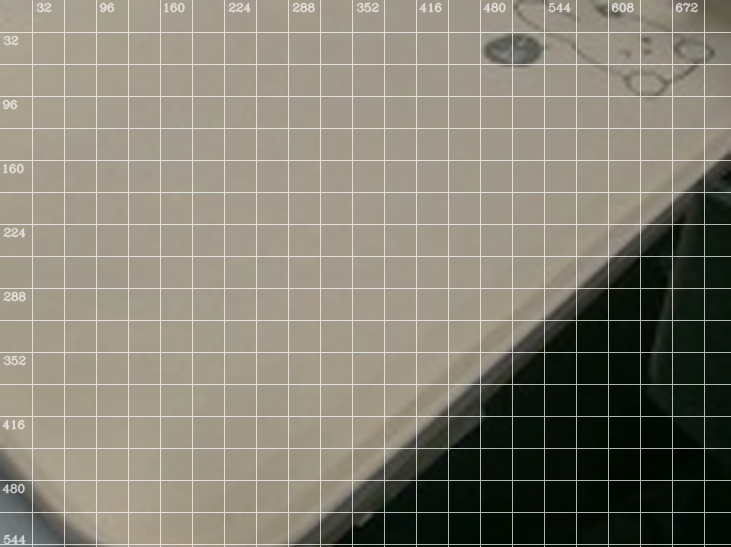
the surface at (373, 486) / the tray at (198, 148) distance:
5 inches
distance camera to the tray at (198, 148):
11 inches
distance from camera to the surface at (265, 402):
8 inches
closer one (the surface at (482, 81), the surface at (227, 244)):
The surface at (227, 244)
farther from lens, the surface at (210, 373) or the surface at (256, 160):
The surface at (256, 160)
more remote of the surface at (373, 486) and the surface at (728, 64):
The surface at (728, 64)
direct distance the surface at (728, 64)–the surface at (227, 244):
10 inches
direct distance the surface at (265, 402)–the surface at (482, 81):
7 inches
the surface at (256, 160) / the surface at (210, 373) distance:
3 inches
